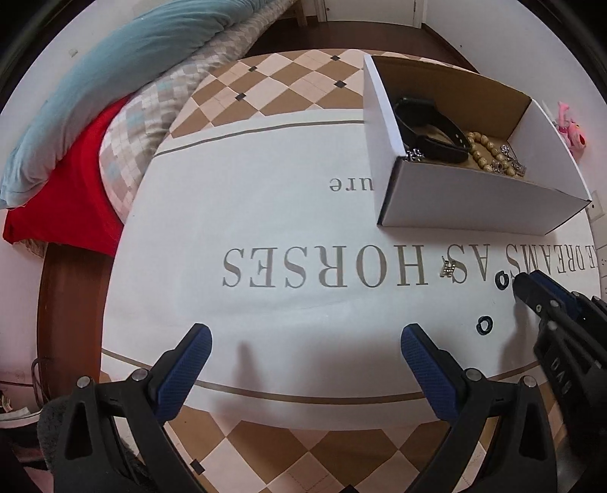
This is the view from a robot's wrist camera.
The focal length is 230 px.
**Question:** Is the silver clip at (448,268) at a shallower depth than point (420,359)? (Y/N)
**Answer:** N

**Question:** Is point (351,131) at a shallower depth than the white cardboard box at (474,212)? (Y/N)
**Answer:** N

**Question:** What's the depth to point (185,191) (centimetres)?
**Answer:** 19.2cm

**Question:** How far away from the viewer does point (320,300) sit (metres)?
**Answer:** 0.146m

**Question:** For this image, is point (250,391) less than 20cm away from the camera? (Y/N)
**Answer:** Y

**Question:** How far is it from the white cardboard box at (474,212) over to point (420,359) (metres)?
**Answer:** 0.100m

